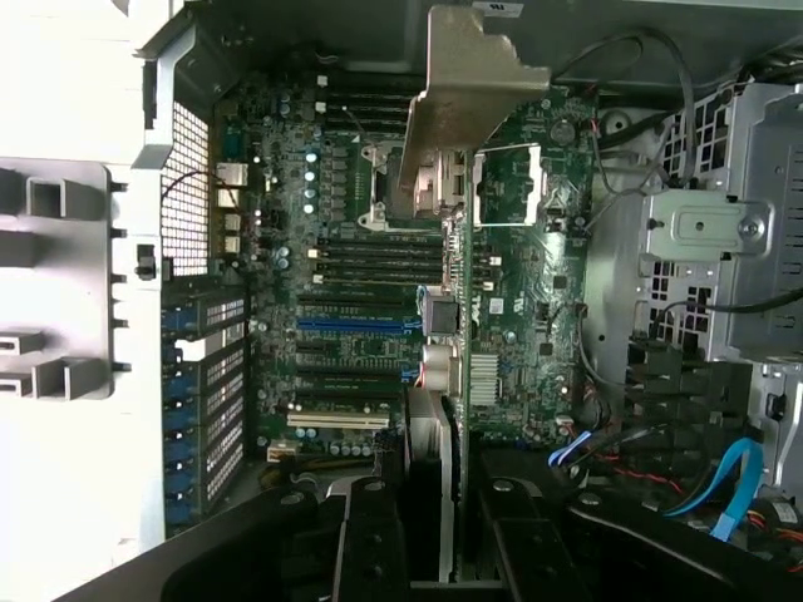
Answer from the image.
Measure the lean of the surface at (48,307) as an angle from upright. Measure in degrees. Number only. 89
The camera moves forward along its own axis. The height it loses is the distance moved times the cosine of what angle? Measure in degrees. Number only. 5
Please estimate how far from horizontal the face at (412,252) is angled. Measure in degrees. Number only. 2
